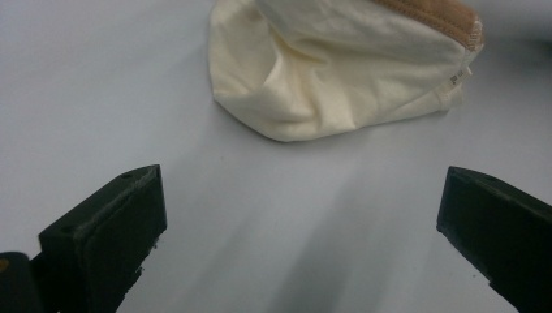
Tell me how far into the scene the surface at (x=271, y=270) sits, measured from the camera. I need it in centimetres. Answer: 13.0 cm
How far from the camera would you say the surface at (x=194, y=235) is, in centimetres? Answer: 13.4 cm
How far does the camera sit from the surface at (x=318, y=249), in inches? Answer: 5.4 in
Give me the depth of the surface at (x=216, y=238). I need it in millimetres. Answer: 135 mm
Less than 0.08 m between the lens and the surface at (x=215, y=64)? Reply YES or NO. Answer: NO
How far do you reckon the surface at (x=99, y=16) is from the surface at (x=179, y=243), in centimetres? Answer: 18.4 cm
